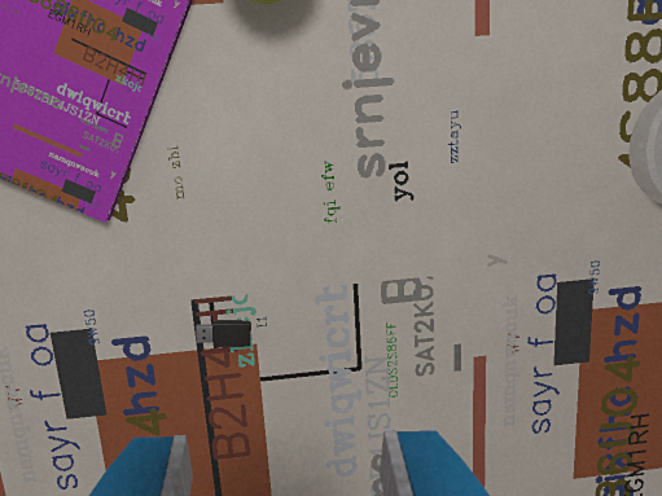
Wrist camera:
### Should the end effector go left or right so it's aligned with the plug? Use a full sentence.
To grasp the plug, the jaws have to slide left.

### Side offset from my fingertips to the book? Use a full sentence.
The horizontal offset in the image from the tool tip to the book is 14.4 cm left.

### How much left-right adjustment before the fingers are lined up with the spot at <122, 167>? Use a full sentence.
For the fingers to line up with the spot at <122, 167>, the hand should shift 10.1 cm left.

